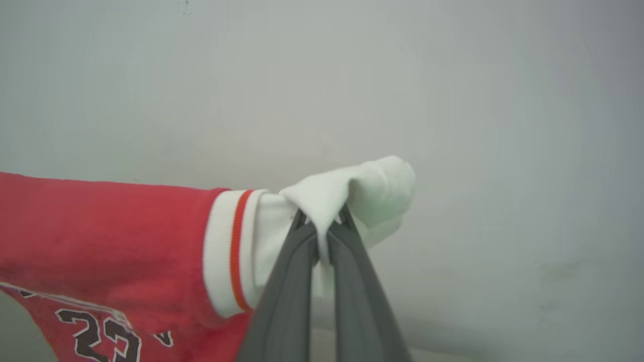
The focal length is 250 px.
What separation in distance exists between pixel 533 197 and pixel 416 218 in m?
0.18

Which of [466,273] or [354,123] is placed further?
[466,273]

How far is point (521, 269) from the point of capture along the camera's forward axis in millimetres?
434

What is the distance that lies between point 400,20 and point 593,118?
0.30 m

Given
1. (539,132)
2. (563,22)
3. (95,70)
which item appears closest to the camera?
(563,22)

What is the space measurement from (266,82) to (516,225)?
1.562ft

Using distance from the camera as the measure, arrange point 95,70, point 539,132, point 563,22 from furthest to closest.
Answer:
point 95,70 → point 539,132 → point 563,22

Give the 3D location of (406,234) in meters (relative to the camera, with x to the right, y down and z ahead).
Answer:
(0.156, 0.104, 0.445)

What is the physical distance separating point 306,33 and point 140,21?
0.901ft

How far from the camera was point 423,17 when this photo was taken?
1.033ft

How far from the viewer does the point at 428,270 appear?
0.47 meters

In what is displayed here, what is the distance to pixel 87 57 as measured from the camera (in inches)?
16.48

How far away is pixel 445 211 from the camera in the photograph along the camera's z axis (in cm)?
41.6

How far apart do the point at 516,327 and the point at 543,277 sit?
0.476 ft

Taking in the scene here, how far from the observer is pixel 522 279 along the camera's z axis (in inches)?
17.45

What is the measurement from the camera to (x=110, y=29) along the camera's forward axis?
1.285ft

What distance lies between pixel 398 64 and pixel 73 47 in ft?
1.85

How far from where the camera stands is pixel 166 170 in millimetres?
483

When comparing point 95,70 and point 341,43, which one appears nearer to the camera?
point 341,43

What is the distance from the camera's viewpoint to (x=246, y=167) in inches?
17.61

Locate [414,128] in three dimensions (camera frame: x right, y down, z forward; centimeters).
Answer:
(14.3, -7.4, 37.2)

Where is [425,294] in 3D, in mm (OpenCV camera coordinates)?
(217, 243, 498)

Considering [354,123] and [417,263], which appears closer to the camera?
[354,123]
